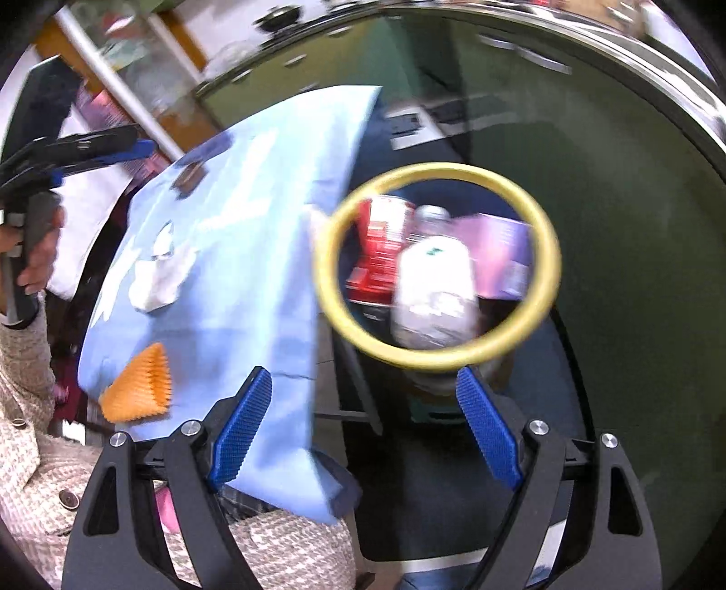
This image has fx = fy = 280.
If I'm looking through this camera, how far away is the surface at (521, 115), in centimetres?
48.4 cm
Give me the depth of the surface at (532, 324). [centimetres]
18.9 cm
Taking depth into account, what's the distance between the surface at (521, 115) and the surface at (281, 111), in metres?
0.551 m
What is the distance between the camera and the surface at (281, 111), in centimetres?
40.4 cm
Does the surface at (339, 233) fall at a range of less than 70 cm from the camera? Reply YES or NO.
YES
